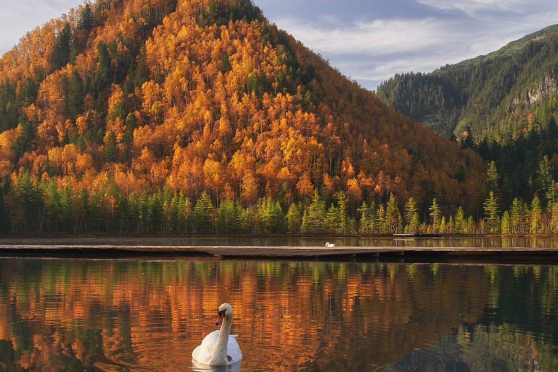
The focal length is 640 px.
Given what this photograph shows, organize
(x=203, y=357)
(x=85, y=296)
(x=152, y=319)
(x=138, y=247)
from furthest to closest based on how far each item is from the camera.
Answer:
(x=138, y=247) → (x=85, y=296) → (x=152, y=319) → (x=203, y=357)

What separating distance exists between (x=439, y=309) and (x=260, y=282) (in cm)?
1231

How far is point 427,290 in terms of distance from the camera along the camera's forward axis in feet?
98.5

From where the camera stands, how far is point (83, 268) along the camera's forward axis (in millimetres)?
42977

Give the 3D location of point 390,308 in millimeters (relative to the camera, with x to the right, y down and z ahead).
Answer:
(4221, 4652, 24107)

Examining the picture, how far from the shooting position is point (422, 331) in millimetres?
19838

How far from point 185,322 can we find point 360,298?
29.3 feet

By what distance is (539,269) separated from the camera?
139 ft

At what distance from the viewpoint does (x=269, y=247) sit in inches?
2467

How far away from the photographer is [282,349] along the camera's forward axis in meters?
17.0

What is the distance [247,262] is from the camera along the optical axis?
49.1m

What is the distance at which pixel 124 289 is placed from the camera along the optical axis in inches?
1190

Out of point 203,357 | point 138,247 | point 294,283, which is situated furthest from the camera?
point 138,247

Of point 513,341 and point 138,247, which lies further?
point 138,247

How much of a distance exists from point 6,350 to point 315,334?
333 inches

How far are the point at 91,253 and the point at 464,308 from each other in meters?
35.9

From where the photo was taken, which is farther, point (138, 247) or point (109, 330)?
point (138, 247)

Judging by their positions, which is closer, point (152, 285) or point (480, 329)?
point (480, 329)

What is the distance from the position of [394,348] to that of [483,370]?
8.66 feet

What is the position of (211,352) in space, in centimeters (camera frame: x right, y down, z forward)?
(-159, 394, 1515)

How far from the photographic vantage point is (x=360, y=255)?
164ft

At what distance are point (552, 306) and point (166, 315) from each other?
1490cm

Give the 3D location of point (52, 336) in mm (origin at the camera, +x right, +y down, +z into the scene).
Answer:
(-6545, 4377, 18639)
